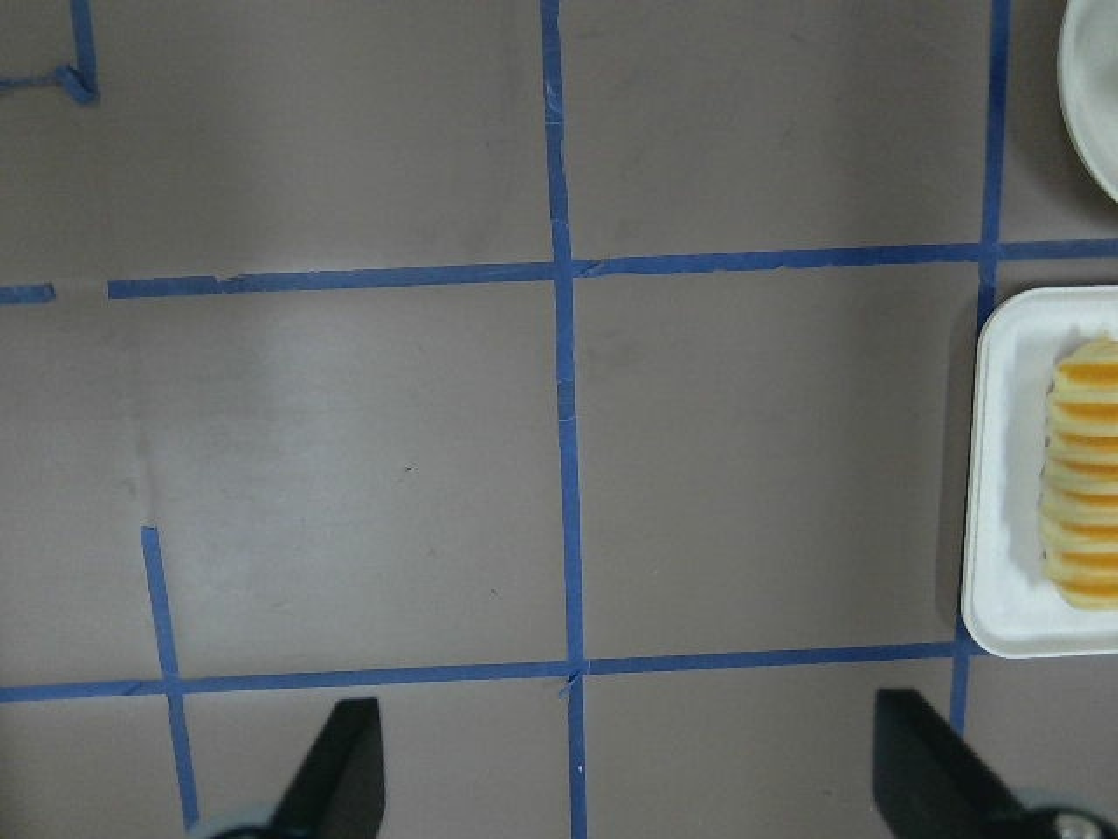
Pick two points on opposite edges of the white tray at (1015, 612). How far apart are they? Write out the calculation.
Actual span ~ 22.1 cm
Edges: (1039, 291), (1039, 656)
Span in pixels = 656 - 291 = 365 px
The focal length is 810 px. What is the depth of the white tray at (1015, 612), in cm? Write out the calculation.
Distance from the camera = focal length * actual span / span in pixels = 810 * 22.1 / 365 = 49.0 cm
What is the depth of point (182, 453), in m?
0.465
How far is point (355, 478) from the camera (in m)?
0.470
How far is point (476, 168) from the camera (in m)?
0.436
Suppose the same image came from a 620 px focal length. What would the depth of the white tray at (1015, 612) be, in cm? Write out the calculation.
Distance from the camera = focal length * actual span / span in pixels = 620 * 22.1 / 365 = 37.5 cm
